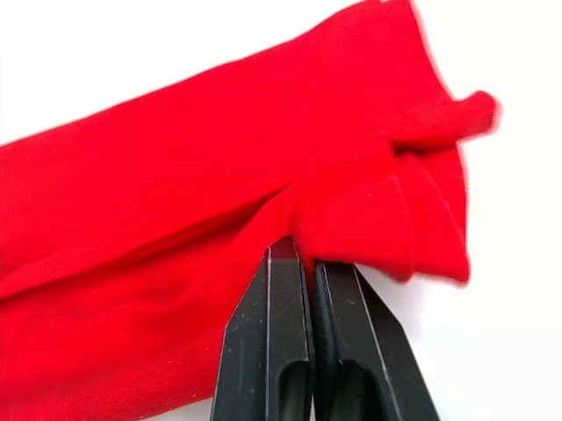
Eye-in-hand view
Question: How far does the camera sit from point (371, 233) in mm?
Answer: Along the camera's viewing axis, point (371, 233) is 72 millimetres out.

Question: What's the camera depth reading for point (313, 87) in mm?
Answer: From where the picture was taken, point (313, 87) is about 139 millimetres away.

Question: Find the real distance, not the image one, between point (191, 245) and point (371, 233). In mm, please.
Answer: The straight-line distance between point (191, 245) and point (371, 233) is 75 millimetres.

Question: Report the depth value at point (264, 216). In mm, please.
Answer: The z-distance from the camera to point (264, 216) is 106 millimetres.

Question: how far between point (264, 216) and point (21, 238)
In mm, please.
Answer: The Euclidean distance from point (264, 216) to point (21, 238) measures 119 millimetres.

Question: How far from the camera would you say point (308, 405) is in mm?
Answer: The camera's distance to point (308, 405) comes out to 59 millimetres.

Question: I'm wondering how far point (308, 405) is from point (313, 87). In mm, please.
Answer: Point (313, 87) and point (308, 405) sit about 116 millimetres from each other.

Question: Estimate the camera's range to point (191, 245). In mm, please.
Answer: The camera is separated from point (191, 245) by 127 millimetres.

